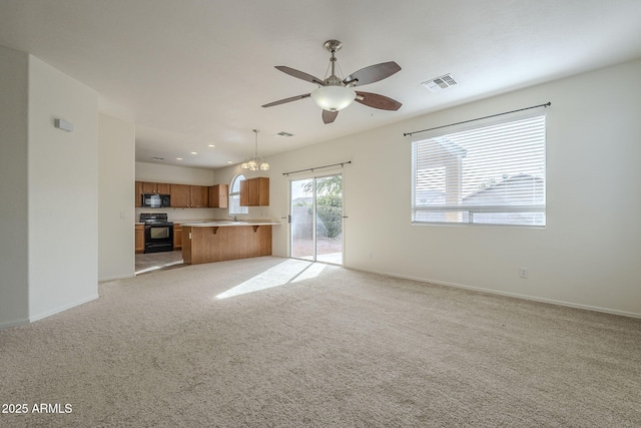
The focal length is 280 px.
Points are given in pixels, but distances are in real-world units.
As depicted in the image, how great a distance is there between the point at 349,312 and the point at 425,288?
62.0 inches

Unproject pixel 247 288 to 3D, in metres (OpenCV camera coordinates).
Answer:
(-1.07, 1.10, 4.09)

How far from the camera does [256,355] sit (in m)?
2.13

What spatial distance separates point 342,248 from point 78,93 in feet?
15.4

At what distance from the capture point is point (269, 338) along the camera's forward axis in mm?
2434

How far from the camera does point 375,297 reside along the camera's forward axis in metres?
3.65

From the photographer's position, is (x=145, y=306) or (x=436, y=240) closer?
(x=145, y=306)

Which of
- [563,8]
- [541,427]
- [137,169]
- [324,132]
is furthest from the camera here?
[137,169]

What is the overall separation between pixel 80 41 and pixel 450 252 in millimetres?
4967

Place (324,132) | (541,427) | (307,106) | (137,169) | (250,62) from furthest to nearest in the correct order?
(137,169), (324,132), (307,106), (250,62), (541,427)

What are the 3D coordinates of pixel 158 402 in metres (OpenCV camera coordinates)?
(-0.93, 1.09, 1.60)

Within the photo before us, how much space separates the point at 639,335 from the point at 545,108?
8.36 ft

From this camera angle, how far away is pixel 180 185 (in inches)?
362

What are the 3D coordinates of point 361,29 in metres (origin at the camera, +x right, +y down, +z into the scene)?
(0.35, -1.58, 2.36)

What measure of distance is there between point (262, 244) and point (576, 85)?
650 centimetres

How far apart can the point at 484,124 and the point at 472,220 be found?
134cm

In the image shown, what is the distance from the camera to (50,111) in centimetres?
298

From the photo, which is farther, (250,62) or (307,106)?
(307,106)

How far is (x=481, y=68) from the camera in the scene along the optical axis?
3.03 meters

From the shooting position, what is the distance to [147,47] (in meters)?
2.61

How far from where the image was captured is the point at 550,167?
132 inches

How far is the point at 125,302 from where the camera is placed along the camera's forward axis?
11.2ft

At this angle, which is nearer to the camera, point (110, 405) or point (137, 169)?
point (110, 405)
